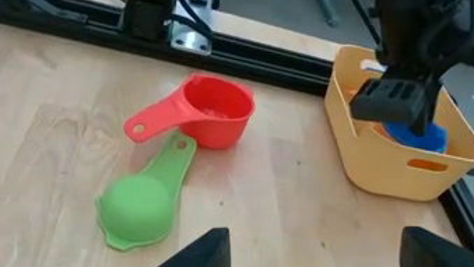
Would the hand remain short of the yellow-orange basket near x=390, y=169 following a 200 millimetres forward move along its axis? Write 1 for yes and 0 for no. 1
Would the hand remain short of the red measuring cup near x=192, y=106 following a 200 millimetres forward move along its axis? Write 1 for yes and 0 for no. 1
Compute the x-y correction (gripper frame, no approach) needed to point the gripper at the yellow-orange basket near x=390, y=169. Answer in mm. Move the gripper 111 millimetres right and 107 millimetres down.
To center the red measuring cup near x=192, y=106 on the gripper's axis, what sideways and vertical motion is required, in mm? To center the red measuring cup near x=192, y=106 on the tool axis, the gripper moves 84 millimetres left and 39 millimetres down.
